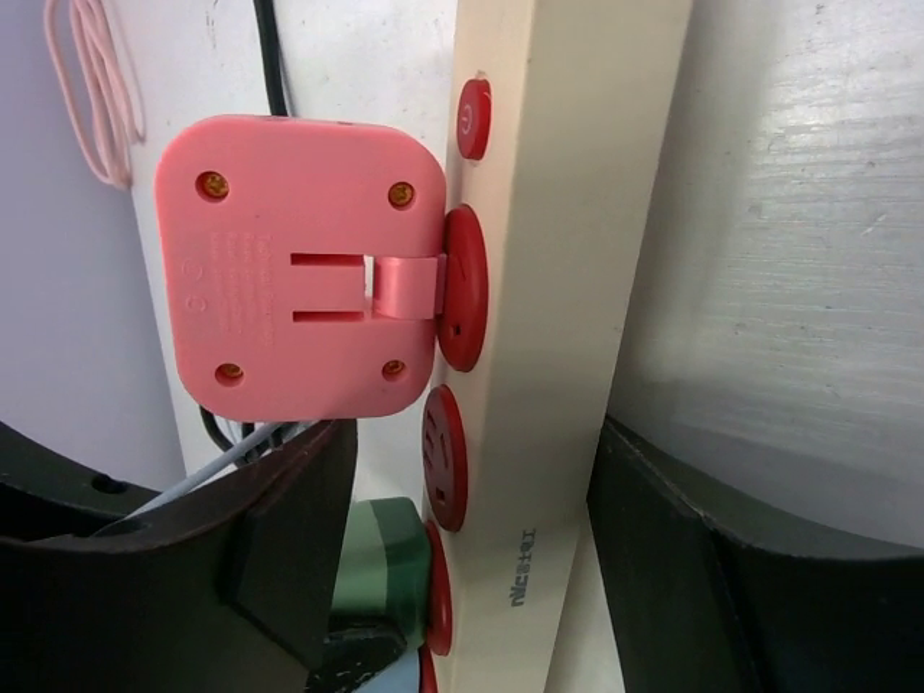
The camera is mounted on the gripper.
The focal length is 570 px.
| the pink adapter width (real) | 6.2 cm |
| camera range to the pink adapter | 10.8 cm |
